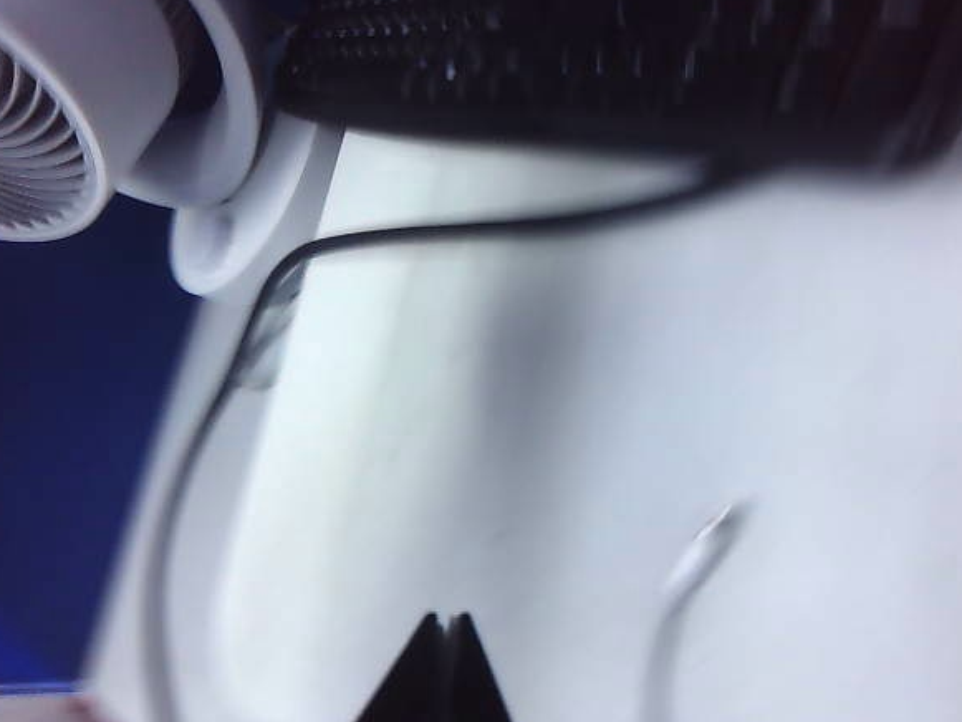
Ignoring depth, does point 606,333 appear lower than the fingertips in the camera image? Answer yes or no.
no
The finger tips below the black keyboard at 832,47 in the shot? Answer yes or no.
yes
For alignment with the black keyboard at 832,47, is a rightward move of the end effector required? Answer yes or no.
yes
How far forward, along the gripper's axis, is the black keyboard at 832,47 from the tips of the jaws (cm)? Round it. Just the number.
14
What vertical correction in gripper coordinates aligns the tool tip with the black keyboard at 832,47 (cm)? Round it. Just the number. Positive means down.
-4
